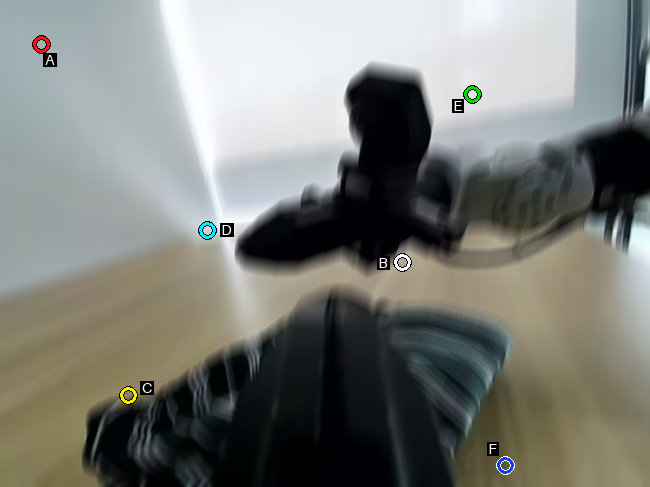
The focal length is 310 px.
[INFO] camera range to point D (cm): 93.2
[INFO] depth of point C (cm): 23.4
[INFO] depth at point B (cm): 45.1
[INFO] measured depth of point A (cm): 58.2
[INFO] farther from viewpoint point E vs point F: point E
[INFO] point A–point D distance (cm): 51.5
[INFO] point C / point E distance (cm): 81.2
